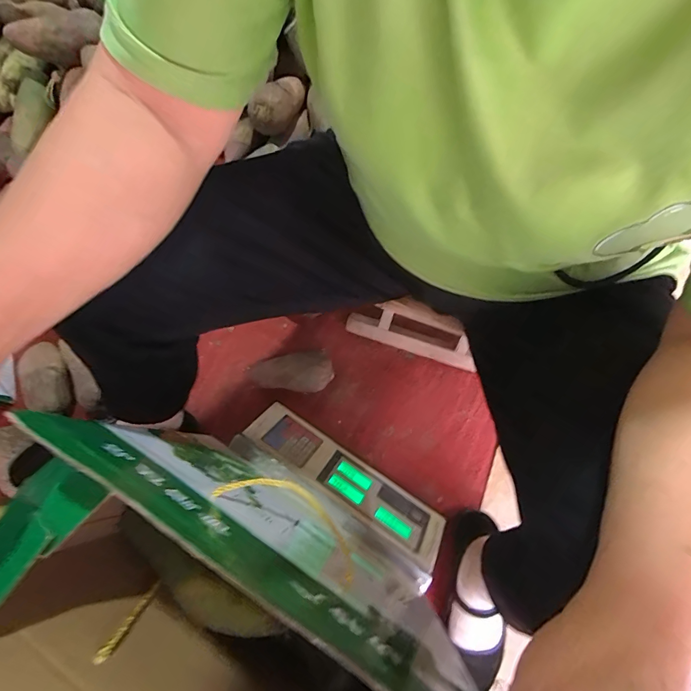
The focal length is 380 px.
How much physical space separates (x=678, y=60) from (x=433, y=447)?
22.95 inches

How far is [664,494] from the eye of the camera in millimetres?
193

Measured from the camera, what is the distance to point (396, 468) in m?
0.640

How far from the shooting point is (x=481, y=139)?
0.202 m

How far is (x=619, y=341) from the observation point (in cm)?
40.2

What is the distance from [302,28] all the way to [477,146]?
13.2 centimetres

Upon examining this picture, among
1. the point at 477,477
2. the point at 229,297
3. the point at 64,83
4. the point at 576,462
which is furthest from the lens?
the point at 64,83

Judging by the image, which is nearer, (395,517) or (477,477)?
(395,517)

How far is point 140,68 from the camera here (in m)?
0.229

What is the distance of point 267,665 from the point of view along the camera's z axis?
0.361 meters

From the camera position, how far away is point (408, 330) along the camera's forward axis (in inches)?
26.58

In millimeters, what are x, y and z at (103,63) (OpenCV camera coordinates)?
(-147, -172, 234)

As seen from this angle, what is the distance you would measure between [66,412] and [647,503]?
30.66 inches

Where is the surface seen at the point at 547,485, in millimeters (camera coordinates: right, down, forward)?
(214, 148, 407)

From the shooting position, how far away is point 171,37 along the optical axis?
0.209 meters

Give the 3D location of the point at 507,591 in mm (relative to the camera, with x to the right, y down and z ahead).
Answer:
(161, 244, 381)

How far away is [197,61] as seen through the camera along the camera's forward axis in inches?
8.59

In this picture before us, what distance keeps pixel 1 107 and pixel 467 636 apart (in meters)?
1.296

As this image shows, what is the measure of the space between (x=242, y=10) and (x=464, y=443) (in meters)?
0.622

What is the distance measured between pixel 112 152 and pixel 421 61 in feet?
0.616

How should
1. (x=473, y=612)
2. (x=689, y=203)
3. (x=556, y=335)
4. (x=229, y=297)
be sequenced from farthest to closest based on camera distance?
(x=473, y=612), (x=556, y=335), (x=229, y=297), (x=689, y=203)

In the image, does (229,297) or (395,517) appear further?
(395,517)

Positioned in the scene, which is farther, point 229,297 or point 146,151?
point 229,297
